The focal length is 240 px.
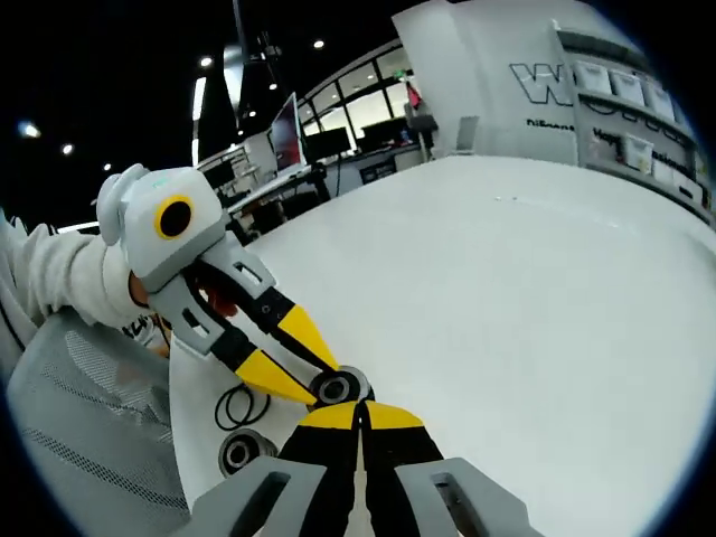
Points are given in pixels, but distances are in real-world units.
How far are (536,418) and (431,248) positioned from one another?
8.60 inches

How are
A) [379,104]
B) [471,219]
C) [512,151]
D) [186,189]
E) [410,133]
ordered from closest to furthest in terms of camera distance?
[186,189] → [471,219] → [512,151] → [410,133] → [379,104]

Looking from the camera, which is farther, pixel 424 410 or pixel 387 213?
pixel 387 213

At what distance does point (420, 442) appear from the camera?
6.7cm

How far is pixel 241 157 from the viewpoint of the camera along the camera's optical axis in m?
3.850

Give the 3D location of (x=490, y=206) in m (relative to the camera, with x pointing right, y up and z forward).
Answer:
(0.209, 0.123, 0.331)

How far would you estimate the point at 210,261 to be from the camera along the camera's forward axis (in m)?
0.146

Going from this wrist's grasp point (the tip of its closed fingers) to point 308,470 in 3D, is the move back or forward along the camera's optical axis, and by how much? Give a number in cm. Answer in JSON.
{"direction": "back", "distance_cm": 7.6}

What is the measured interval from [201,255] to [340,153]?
2.559m

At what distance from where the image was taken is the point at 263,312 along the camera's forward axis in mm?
145

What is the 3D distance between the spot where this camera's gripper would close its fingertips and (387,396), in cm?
2.5

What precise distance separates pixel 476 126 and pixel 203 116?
390.6cm

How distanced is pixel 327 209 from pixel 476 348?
0.495m

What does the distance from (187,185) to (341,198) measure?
53.8 cm

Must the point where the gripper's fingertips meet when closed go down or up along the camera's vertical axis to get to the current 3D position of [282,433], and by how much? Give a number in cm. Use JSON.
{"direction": "down", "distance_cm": 4.4}

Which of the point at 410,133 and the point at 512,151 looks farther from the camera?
the point at 410,133

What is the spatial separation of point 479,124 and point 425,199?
6.344 feet

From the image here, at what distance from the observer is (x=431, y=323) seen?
0.182 m

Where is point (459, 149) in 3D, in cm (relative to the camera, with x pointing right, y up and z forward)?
(89.4, 121.9, 180.0)

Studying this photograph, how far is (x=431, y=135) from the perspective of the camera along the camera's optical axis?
2.070 metres

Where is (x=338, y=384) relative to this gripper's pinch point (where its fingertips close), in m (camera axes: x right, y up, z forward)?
(-0.019, -0.002, 0.013)

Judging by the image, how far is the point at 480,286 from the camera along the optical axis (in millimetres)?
197

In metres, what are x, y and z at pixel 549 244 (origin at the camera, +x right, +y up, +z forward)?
(0.220, 0.044, 0.211)

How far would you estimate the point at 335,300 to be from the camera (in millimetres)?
244

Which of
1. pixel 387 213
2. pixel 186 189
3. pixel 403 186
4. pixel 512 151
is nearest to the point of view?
pixel 186 189

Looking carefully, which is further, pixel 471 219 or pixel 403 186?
pixel 403 186

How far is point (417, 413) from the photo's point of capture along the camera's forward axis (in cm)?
12.6
